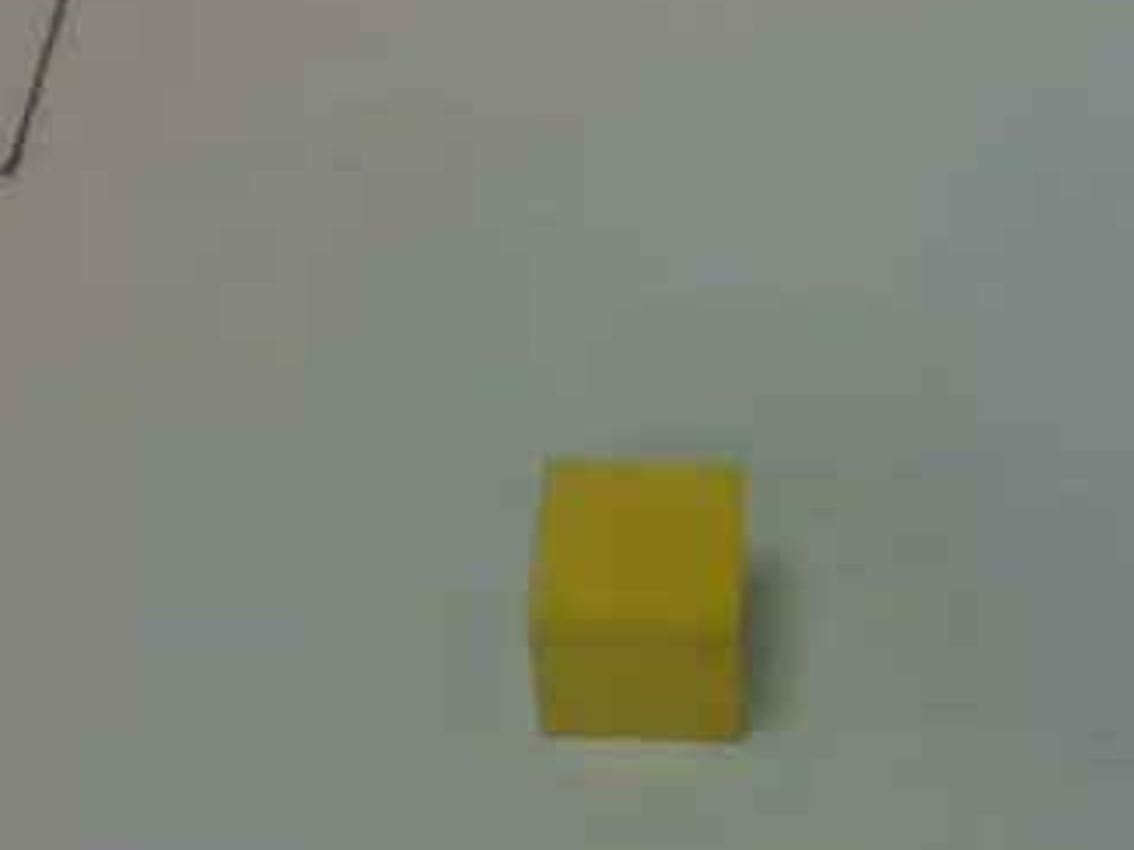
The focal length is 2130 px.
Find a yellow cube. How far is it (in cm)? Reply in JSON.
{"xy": [642, 592], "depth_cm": 38.9}
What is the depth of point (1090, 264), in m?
0.50
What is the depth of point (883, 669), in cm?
42.6
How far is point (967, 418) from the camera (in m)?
0.47
